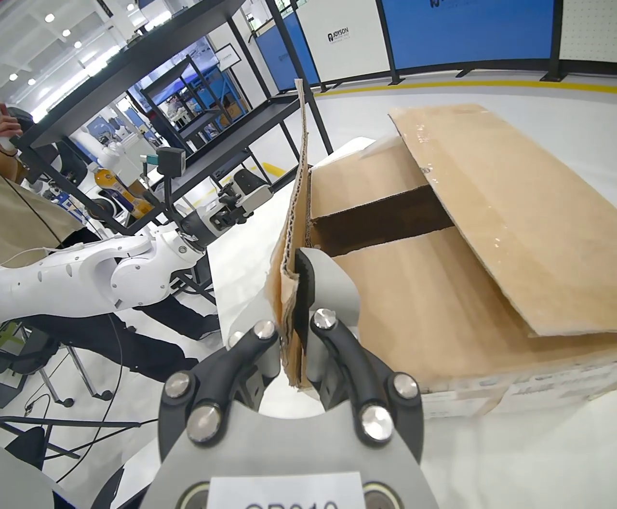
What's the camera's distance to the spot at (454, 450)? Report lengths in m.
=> 0.22
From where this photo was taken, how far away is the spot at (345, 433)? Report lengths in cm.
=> 6
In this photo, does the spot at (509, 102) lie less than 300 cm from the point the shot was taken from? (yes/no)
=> Yes
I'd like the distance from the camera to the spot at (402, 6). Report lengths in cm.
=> 175
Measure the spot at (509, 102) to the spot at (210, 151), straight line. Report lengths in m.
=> 1.96
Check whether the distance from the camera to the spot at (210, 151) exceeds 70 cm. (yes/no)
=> Yes
